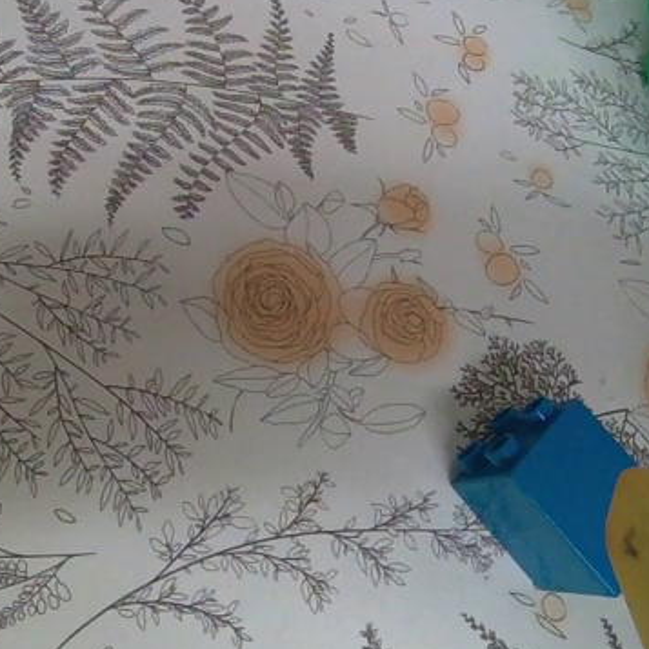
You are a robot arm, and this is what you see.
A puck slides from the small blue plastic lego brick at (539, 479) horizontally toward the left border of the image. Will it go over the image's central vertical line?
yes
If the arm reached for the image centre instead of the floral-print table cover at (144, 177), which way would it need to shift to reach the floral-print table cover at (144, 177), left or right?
left
